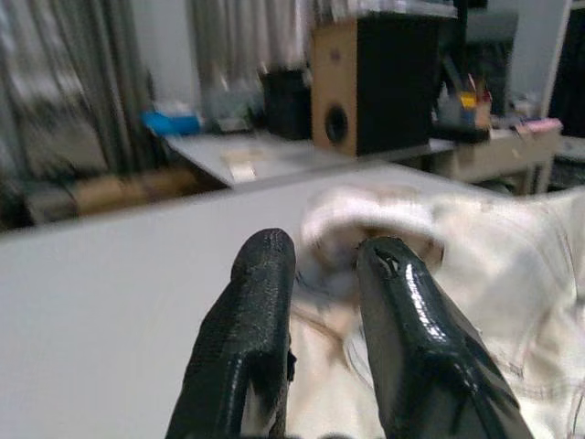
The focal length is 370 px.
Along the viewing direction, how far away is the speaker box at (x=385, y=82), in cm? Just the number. 87.0
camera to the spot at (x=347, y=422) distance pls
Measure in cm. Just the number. 22.0
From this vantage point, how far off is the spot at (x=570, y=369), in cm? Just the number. 24.4
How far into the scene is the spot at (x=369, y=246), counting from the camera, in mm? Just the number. 87
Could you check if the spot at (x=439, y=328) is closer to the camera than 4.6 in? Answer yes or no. yes
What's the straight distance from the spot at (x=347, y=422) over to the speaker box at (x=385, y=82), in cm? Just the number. 81.4
